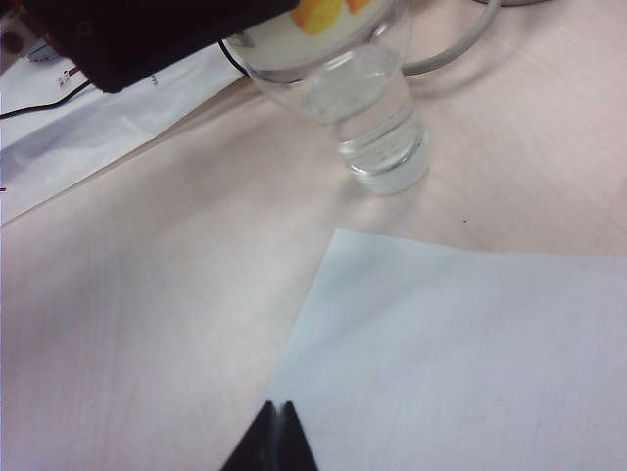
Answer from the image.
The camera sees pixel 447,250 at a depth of 19 cm.
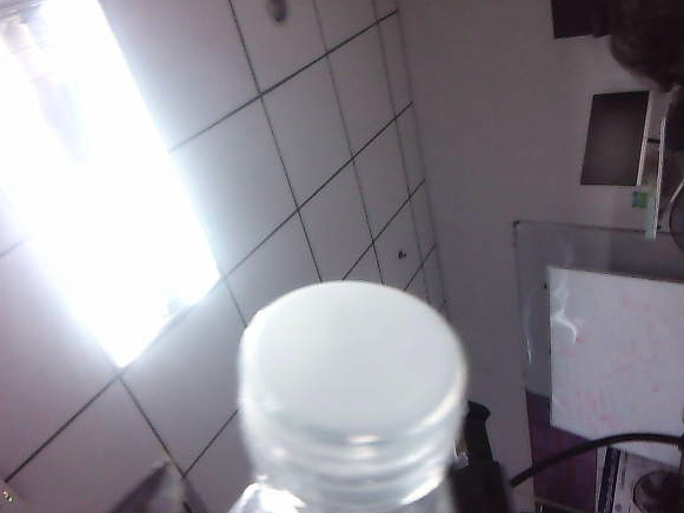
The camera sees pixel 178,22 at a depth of 195 cm.
